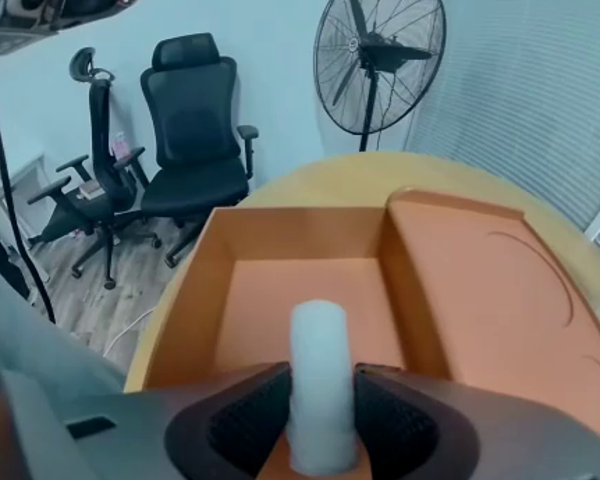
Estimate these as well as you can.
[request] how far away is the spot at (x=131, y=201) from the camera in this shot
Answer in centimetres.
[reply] 109 centimetres
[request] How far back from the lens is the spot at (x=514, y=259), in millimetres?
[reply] 100 millimetres
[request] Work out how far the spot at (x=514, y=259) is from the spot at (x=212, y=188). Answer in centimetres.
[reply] 104 centimetres
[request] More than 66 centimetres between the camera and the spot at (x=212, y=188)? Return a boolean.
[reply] true
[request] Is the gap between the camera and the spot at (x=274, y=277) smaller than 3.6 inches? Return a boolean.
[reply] false
